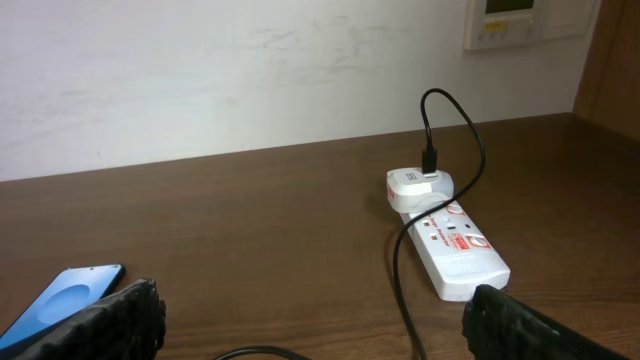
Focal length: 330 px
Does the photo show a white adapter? yes
